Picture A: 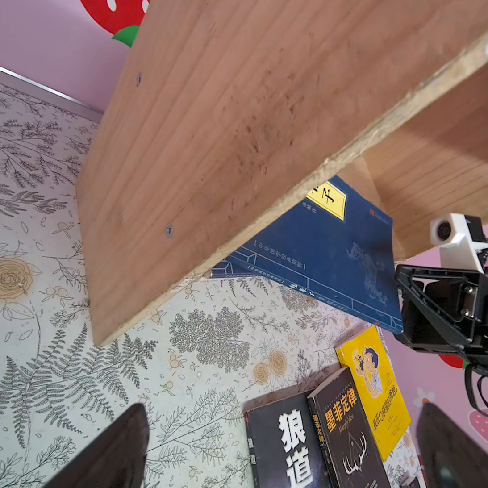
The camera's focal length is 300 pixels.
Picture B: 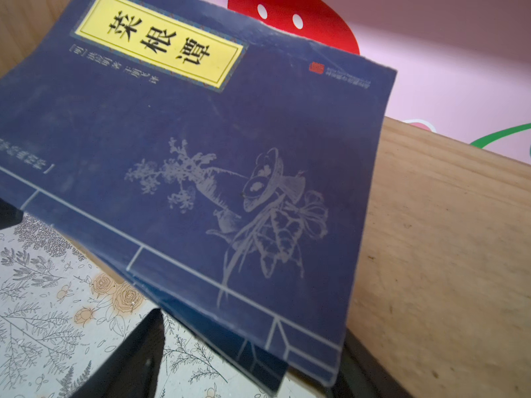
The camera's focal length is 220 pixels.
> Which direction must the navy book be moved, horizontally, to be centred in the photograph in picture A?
Left.
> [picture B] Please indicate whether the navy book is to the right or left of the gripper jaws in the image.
Left.
